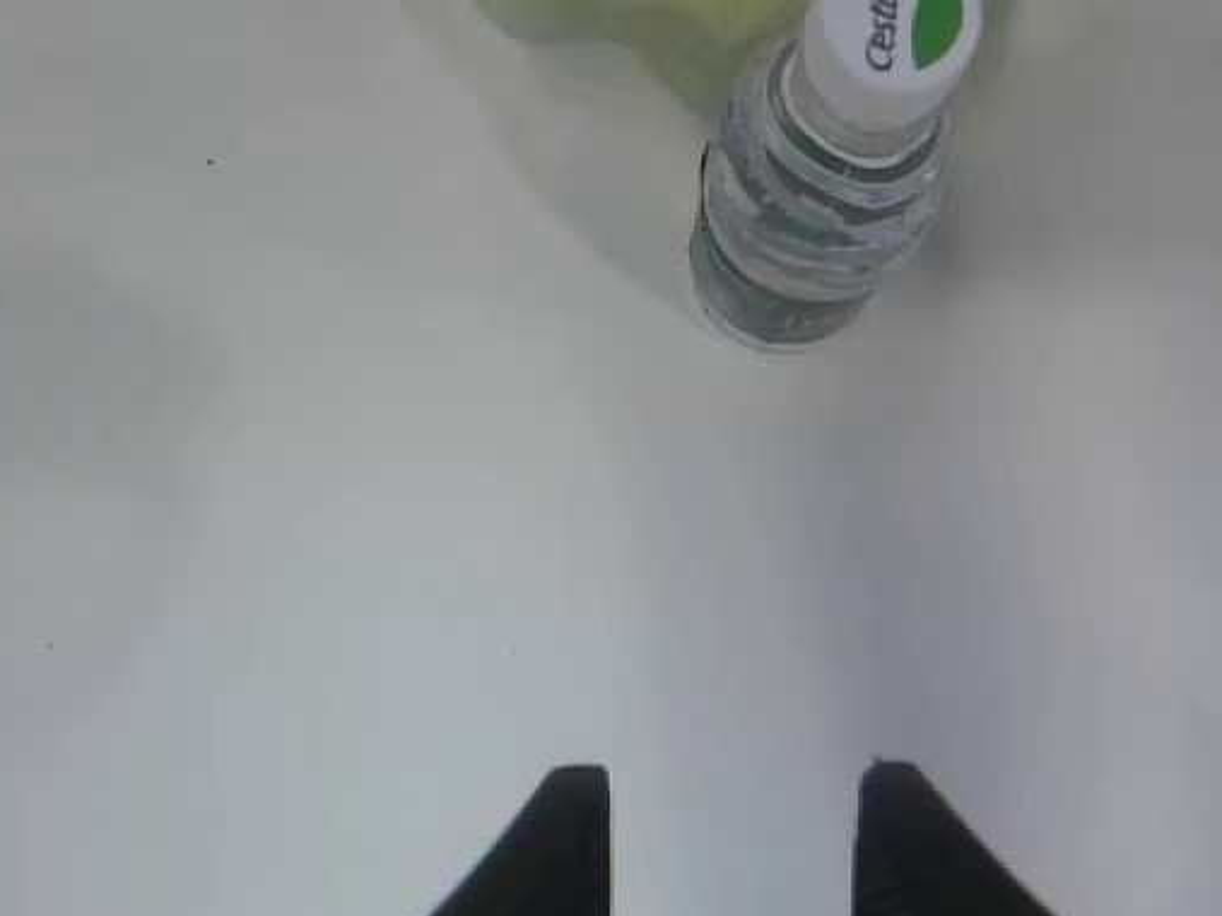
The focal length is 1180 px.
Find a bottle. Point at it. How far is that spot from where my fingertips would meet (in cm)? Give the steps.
Where the fingertips would meet: pixel (736, 889), depth ≈ 12.0 cm
Bottle: pixel (830, 157), depth ≈ 25.5 cm
Forward = object depth - fingertip depth = 25.5 - 12.0 = 13.5 cm
Right of the fingertips ≈ 2.3 cm
Down from the fingertips ≈ -11.7 cm
Total distance = √(forward² + right² + down²) = √(13.5² + 2.3² + (-11.7)²) = 18.0 cm
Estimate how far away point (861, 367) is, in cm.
39.9
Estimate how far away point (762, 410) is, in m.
0.396
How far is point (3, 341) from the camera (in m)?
0.382
